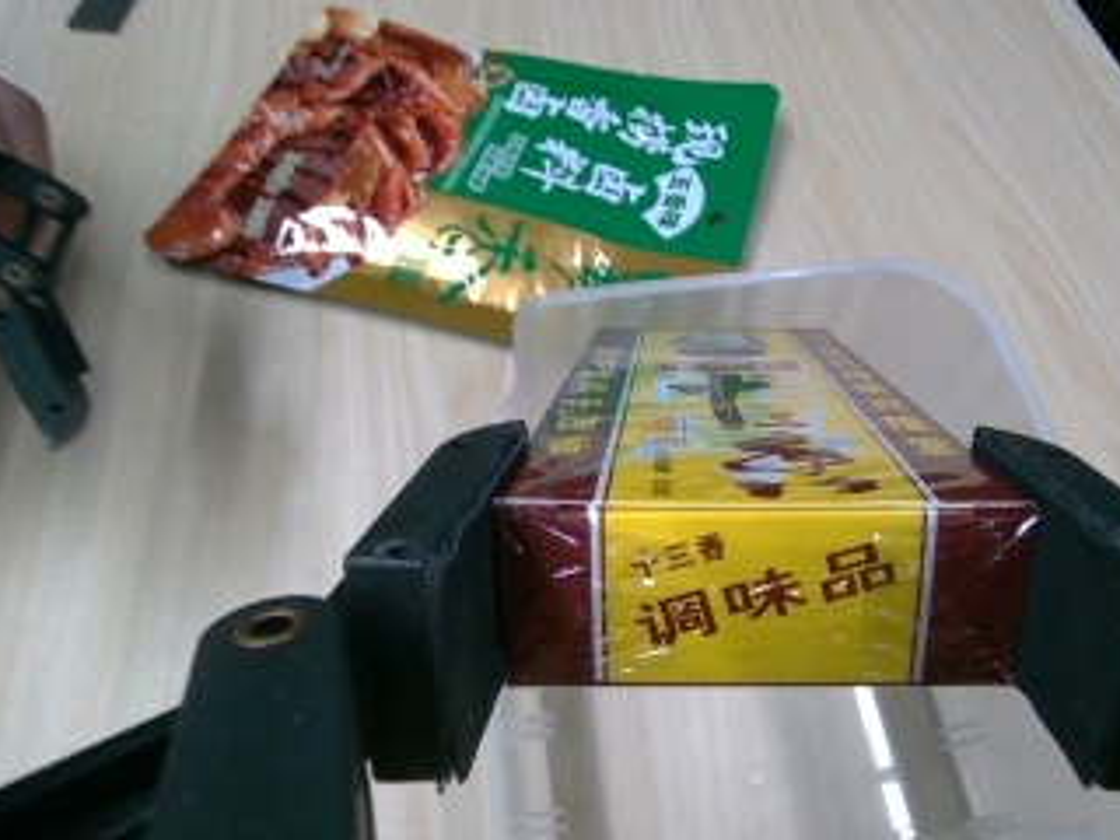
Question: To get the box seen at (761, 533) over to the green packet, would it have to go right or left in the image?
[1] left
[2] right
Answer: [1]

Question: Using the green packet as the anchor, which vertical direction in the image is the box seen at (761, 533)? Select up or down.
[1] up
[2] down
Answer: [2]

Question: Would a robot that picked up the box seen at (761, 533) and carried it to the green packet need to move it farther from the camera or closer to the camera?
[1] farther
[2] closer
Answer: [1]

